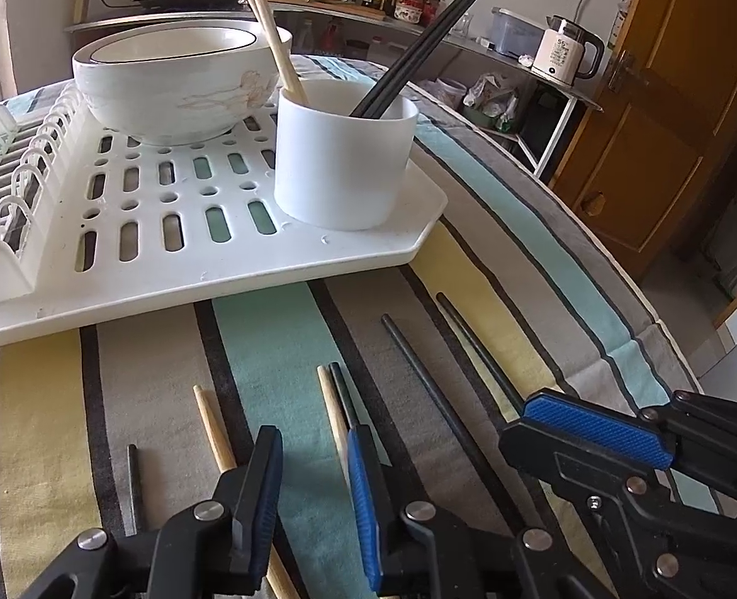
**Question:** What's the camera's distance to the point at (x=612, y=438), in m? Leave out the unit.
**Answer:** 0.106

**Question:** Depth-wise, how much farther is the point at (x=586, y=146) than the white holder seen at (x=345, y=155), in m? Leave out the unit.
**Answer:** 1.082

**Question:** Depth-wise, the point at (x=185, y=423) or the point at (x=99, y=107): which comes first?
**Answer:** point at (x=185, y=423)

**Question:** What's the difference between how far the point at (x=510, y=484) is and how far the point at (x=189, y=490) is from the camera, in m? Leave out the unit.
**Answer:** 0.032

